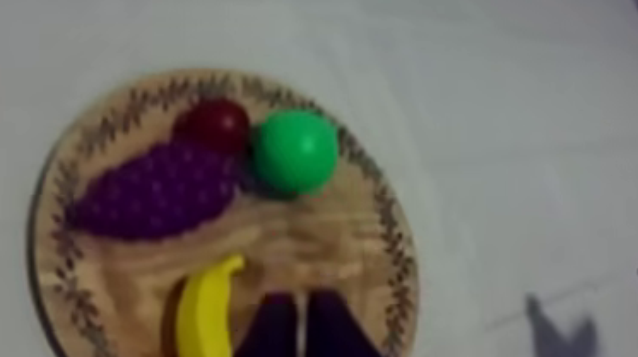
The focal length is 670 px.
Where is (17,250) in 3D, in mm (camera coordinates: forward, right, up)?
(428, -210, -50)

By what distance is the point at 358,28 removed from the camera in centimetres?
71.2

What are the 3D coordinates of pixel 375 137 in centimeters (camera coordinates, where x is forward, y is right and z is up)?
(64.8, 5.5, 4.0)

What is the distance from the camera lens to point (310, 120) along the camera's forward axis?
0.53m

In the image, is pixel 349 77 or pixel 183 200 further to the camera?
pixel 349 77

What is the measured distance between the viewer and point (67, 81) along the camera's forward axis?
1.653 ft

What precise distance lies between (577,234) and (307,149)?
1.356 feet

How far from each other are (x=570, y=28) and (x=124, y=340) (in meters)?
0.86

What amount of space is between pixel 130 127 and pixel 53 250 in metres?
0.12

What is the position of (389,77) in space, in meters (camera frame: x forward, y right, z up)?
(0.700, 0.075, 0.108)

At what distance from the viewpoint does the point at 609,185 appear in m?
0.85

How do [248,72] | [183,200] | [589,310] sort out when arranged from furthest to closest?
[589,310] > [248,72] > [183,200]

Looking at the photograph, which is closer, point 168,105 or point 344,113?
point 168,105

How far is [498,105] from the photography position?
30.84 inches

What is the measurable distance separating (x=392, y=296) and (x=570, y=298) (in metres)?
0.26

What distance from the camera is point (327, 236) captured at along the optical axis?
1.845ft

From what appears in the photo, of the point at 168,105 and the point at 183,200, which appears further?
the point at 168,105

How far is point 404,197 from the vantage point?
633 mm

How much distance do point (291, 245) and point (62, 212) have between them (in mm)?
190

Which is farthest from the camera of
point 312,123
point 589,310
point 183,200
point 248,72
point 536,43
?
point 536,43

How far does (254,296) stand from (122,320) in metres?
0.11

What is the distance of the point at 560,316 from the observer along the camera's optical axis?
67.8 centimetres

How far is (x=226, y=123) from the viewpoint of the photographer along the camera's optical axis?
0.51 m
